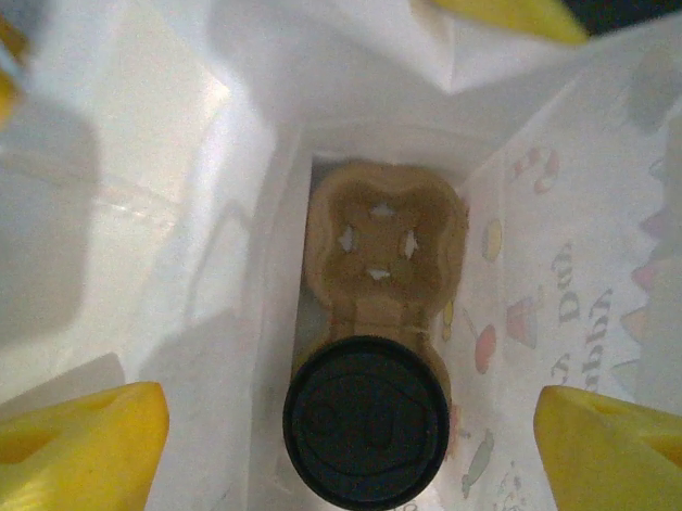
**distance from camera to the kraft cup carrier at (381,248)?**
324 mm.

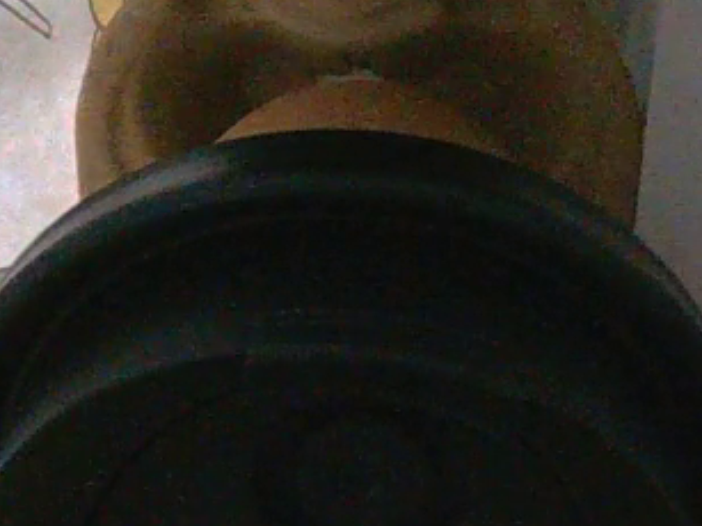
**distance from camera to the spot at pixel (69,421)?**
70 mm.

